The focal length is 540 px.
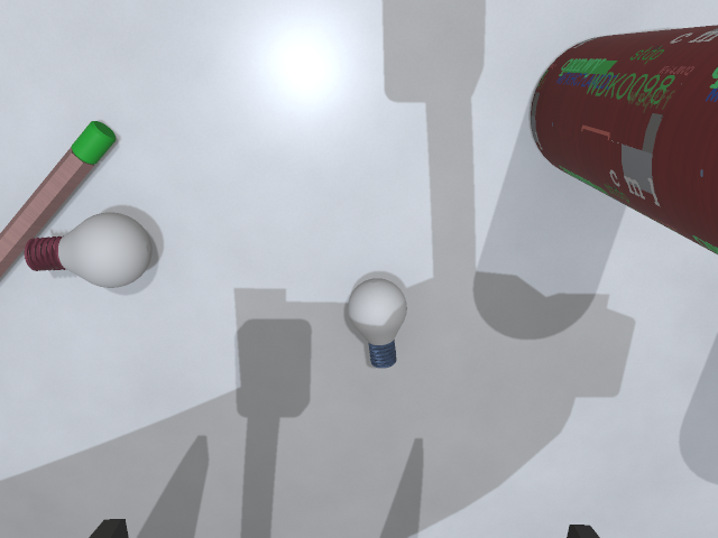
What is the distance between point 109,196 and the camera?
0.226 m

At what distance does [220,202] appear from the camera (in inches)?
8.95

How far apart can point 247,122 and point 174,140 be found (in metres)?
0.031

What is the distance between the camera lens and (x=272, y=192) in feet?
0.741

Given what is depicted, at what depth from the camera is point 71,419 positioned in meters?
0.267

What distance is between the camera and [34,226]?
0.728 feet

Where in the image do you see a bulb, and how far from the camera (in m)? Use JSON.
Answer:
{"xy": [378, 317], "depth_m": 0.219}

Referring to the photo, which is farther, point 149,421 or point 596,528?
point 596,528

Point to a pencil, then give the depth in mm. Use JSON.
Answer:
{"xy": [54, 191], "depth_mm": 215}

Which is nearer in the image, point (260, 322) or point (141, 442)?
point (260, 322)

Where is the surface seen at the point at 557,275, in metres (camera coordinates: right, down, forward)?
(0.089, 0.003, 0.241)

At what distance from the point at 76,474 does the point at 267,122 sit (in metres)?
0.210

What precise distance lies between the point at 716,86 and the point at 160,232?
20.2 centimetres

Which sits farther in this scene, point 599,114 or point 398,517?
point 398,517

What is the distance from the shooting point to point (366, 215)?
230mm

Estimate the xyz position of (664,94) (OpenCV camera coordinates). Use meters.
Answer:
(0.070, -0.040, 0.123)

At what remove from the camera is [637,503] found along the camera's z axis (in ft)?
0.950

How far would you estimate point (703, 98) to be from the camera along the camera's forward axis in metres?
0.109

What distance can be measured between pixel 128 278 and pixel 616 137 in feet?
0.590

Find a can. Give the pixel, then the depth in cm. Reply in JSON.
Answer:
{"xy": [638, 123], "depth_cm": 13.1}
